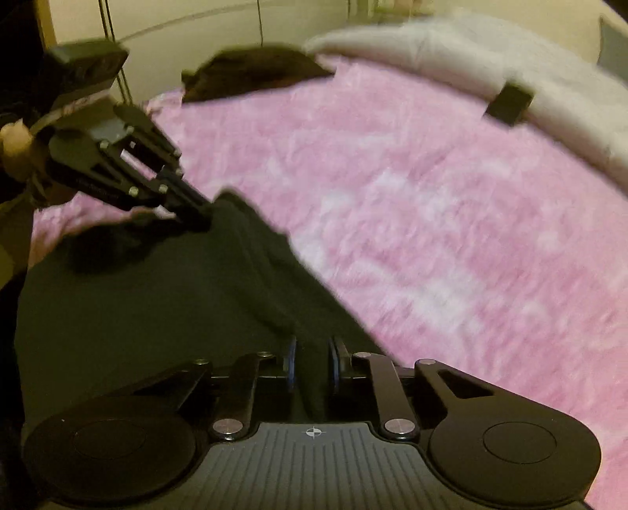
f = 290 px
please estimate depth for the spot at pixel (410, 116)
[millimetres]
445

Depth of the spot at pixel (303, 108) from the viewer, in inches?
18.5

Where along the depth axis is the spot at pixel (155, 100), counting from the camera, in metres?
0.643

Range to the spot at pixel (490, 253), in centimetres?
24.3

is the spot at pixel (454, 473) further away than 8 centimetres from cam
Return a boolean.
False

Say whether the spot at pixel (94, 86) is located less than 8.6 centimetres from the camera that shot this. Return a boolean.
False

